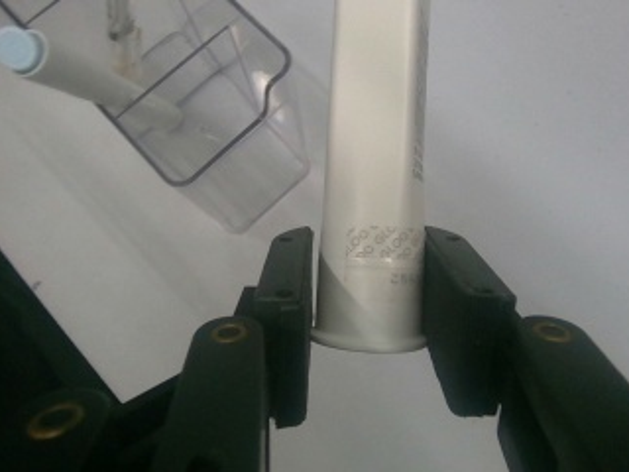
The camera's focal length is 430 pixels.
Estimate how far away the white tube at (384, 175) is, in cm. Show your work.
Real size ~ 2.0 cm
Opposite edges: (328, 174), (422, 176)
Size in the image = sqrt((422 - 328)**2 + (176 - 174)**2) = 94 px
Depth = focal length * real size / size in the image = 430 * 2.0 / 94 = 9.1 cm
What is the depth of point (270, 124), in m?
0.164
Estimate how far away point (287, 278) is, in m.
0.082
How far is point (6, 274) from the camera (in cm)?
25.8
